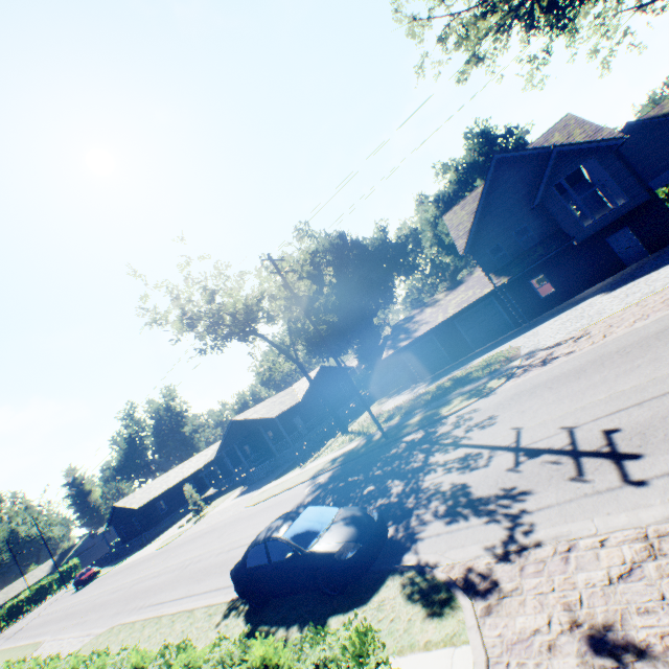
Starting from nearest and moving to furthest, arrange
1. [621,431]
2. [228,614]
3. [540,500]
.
[540,500], [621,431], [228,614]

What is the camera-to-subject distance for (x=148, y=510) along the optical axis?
151 feet

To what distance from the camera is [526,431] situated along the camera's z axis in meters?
9.31

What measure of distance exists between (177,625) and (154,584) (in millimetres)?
10417

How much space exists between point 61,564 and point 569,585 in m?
96.2

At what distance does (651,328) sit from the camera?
10539 mm

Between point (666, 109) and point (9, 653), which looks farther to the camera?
point (666, 109)

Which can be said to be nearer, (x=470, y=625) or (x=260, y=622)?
(x=470, y=625)

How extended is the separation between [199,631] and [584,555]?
35.1 feet

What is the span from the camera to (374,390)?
1511 inches

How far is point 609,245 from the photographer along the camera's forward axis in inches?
848

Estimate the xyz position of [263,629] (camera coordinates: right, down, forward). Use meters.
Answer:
(-1.66, 6.95, 7.87)

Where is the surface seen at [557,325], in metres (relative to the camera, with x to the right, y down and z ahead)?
(12.25, -0.49, 18.36)

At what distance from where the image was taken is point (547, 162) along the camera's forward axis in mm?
20891

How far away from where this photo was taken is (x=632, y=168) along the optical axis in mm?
20328

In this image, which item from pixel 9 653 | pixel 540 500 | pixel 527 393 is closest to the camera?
pixel 540 500

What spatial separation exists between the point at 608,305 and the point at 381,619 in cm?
1704

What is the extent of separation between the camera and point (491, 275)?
82.2 feet

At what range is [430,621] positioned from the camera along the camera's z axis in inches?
207

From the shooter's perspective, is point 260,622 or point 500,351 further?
point 500,351

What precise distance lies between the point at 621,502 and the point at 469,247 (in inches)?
912

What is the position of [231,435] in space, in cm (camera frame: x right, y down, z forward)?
(-1116, 1093, 3625)

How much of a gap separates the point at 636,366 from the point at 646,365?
287 mm
